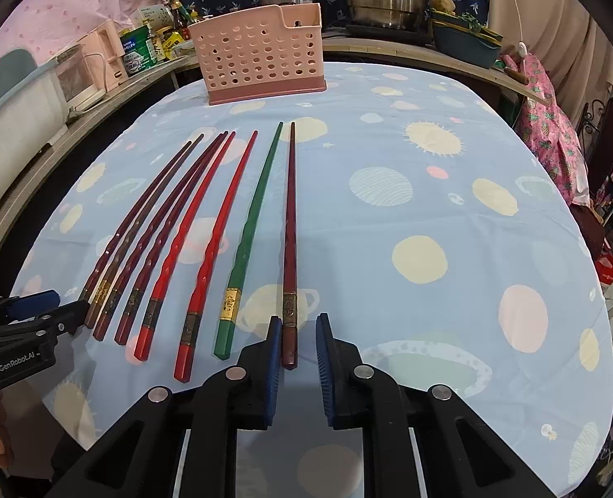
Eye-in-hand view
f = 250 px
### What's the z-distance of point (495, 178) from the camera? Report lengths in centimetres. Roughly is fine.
19 centimetres

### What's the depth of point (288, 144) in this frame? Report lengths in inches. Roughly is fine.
9 inches

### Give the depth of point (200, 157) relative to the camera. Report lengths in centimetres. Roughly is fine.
23 centimetres

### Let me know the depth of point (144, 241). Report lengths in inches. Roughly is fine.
7 inches

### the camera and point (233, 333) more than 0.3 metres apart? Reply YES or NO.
NO

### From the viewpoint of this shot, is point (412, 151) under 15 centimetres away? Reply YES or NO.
NO

